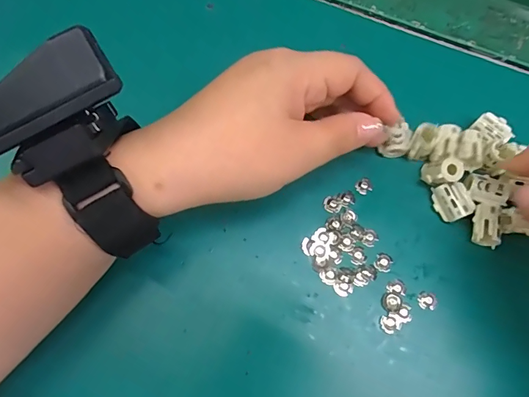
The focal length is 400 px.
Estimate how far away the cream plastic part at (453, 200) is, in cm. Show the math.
Endpoints: (443, 183), (458, 219)
Actual size ≈ 2.3 cm
Size in the image = √((458 − 443)² + (219 − 183)²) = 39 px
Depth = focal length × actual size / size in the image = 400 × 2.3 / 39 = 23.6 cm
